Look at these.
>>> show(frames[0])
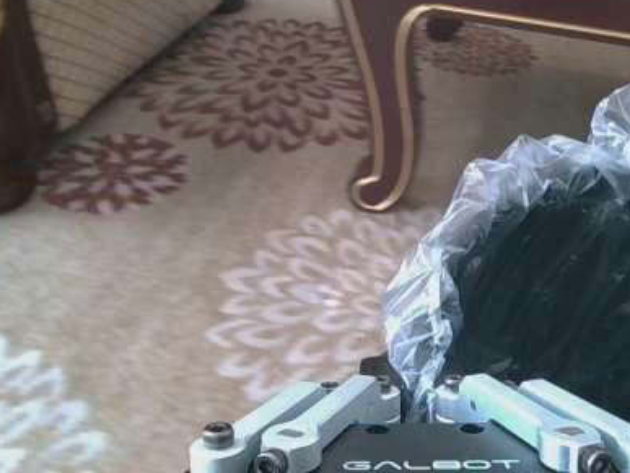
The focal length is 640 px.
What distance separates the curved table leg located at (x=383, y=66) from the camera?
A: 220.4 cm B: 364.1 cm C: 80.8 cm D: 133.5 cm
C
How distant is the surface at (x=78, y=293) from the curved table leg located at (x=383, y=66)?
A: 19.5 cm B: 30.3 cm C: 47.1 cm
C
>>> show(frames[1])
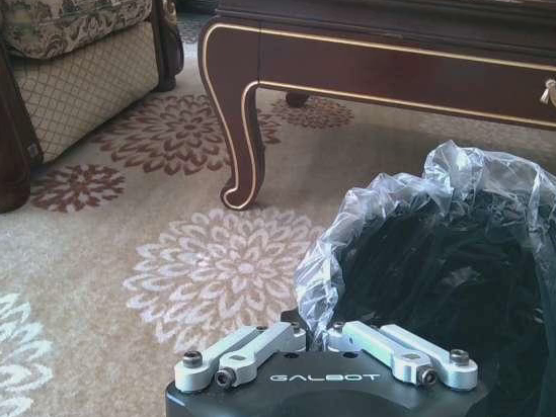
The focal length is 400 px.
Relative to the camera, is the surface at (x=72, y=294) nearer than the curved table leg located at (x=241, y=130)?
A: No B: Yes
B
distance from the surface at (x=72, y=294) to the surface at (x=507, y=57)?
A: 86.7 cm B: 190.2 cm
A
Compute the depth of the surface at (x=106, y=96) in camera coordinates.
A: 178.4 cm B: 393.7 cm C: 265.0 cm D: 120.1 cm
D
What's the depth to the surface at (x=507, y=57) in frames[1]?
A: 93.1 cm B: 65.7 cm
B
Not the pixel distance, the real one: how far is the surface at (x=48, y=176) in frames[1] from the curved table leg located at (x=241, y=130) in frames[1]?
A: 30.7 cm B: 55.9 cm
B
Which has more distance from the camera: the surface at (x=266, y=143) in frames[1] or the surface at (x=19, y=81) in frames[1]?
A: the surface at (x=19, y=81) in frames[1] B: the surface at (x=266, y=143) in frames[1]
B
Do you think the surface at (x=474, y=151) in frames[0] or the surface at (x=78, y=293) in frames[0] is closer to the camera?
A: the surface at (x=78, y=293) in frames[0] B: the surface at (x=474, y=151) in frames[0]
A
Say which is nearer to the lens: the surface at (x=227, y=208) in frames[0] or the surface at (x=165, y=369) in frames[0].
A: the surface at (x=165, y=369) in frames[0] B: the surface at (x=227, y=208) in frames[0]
A
